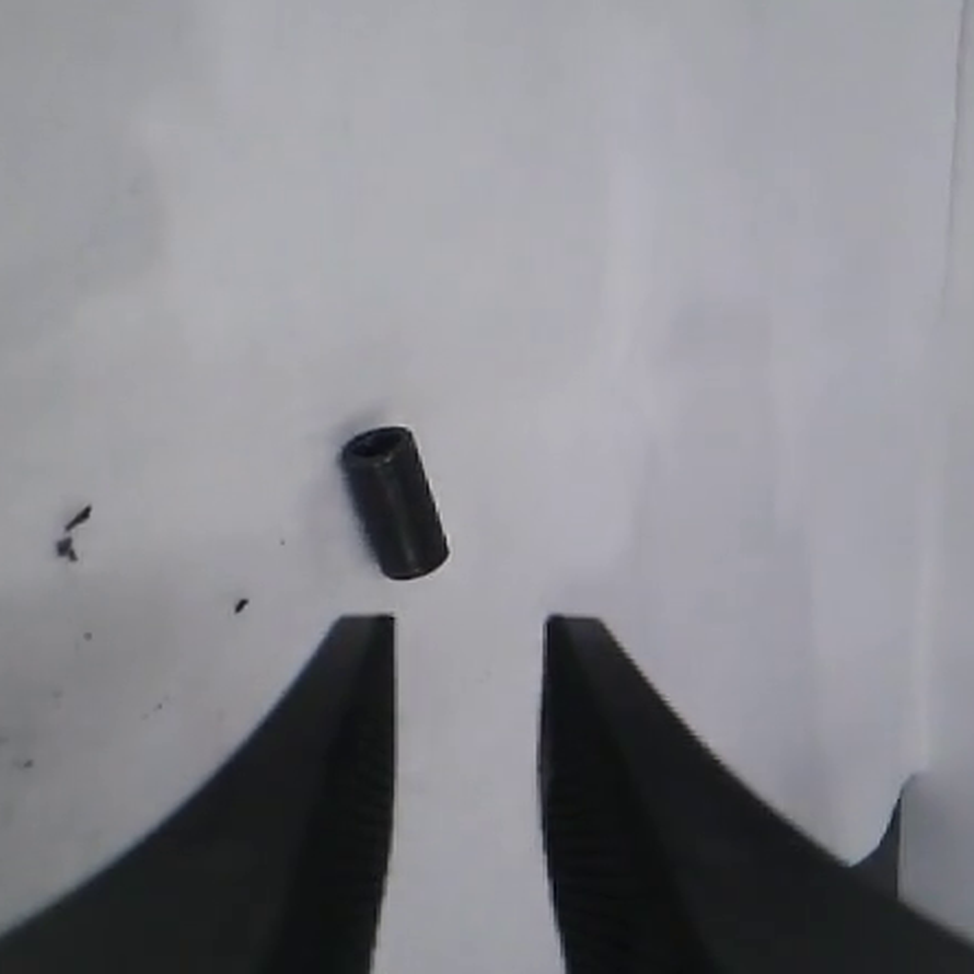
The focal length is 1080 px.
**From end to end, how long is the sleeve, in millimeters? A rough figure will do.**
My estimate is 36 millimetres.

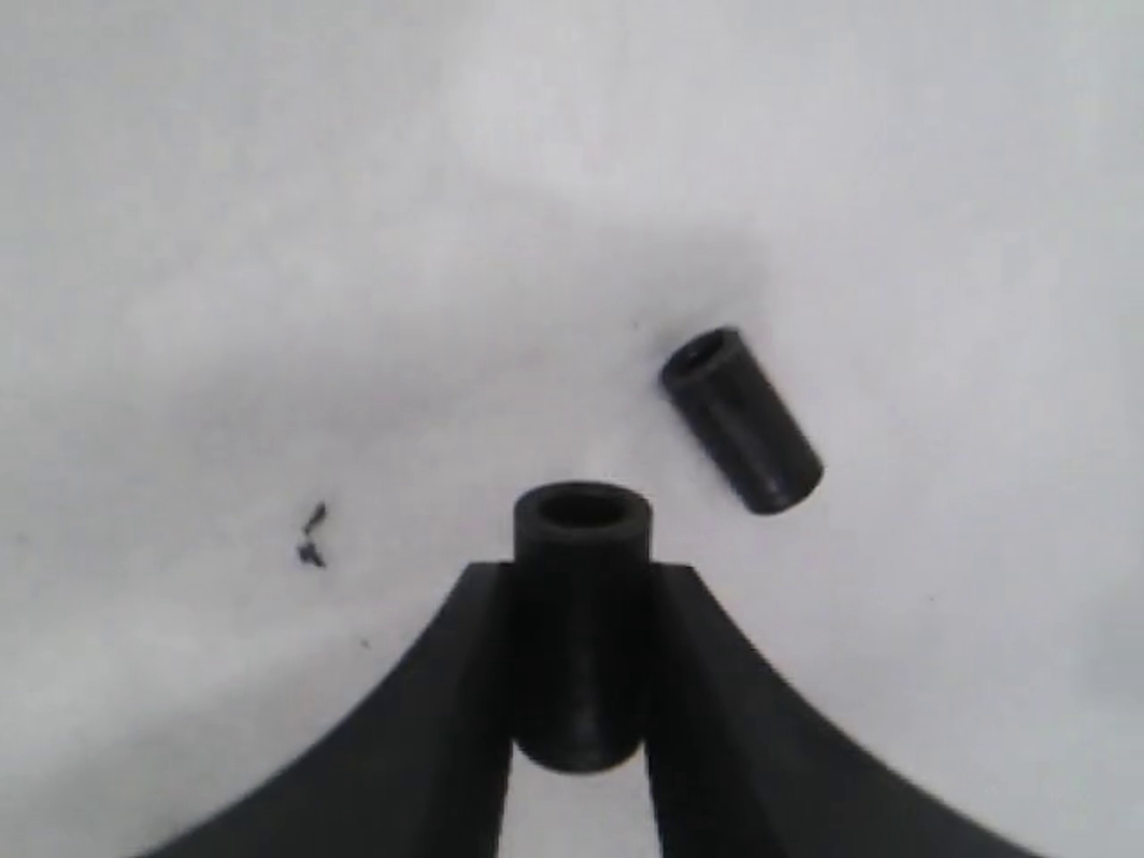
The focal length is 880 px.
**From end to end, how long is the loose sleeve, in millimeters? A rough figure will do.**
My estimate is 44 millimetres.

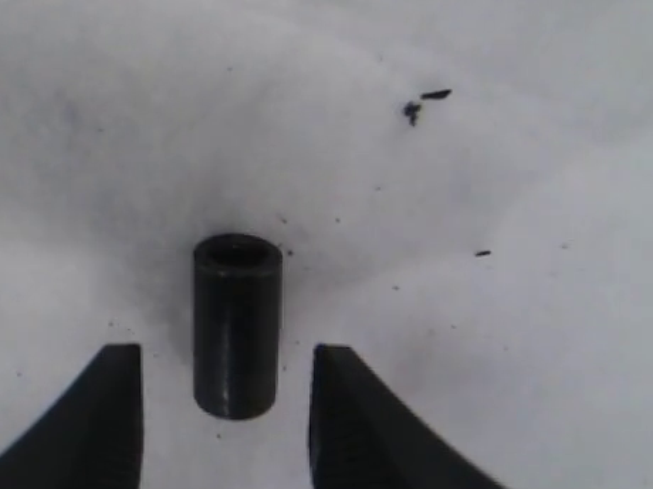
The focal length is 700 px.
**From end to end, how long is the black sleeve, in millimeters? A rough figure will do.**
My estimate is 37 millimetres.

